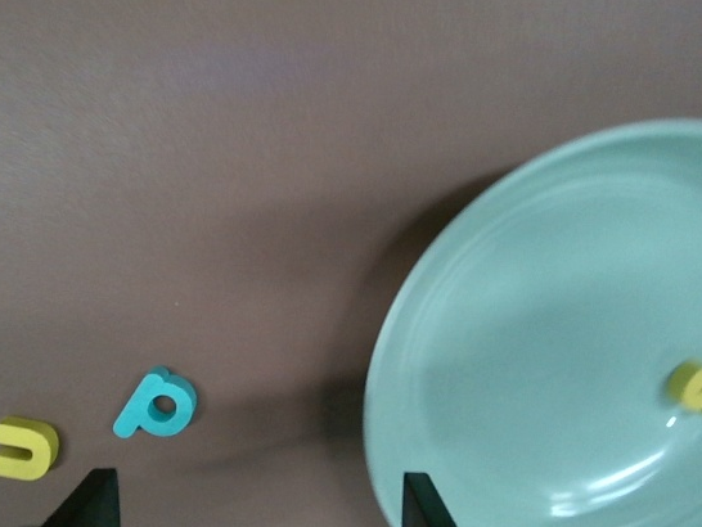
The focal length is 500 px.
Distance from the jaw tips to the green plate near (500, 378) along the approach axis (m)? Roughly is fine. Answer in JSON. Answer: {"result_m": 0.04}
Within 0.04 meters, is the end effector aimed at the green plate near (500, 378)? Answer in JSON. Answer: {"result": false}
